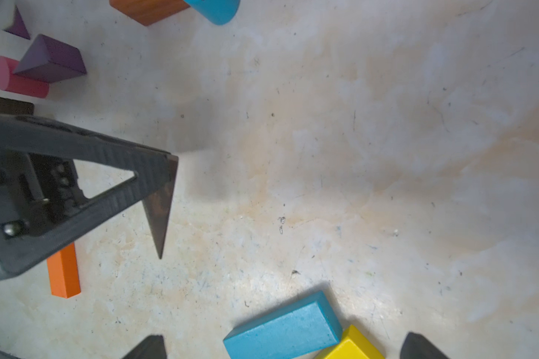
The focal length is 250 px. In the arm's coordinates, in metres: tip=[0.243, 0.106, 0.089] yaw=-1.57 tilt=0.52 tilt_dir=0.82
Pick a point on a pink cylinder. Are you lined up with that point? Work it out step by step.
Pink cylinder: at (14, 77)
Spot straight below the gripper: (332, 266)
Error right in the image ≈ -0.300 m
Error up in the image ≈ 0.140 m
Image right, in the arm's axes = (cos(yaw), sin(yaw)) = (cos(-1.57), sin(-1.57)) = (0.001, -1.000)
Image up, in the arm's axes = (-sin(yaw), cos(yaw)) = (1.000, 0.001)
Move = error right × image right + error up × image up = -0.300 × (0.001, -1.000) + 0.140 × (1.000, 0.001) = (0.140, 0.300) m
New position = tip + move = (0.243, 0.106) + (0.140, 0.300) = (0.383, 0.406) m
Length of the move = √(0.140² + 0.300²) = 0.331 m
Lined up (within 0.02 m)? 0.331 ≥ 0.02, so no
